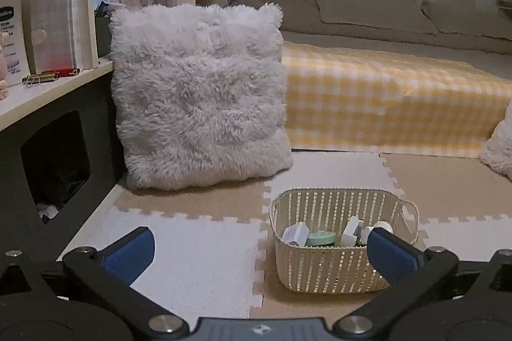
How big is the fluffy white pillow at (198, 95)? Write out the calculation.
Physical size ≈ 35.4 cm
Opposite edges: (113, 101), (286, 89)
Size in the image = √((286 - 113)² + (101 - 89)²) = 173 px
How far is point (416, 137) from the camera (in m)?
0.784
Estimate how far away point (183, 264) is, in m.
0.463
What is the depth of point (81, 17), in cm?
45.3
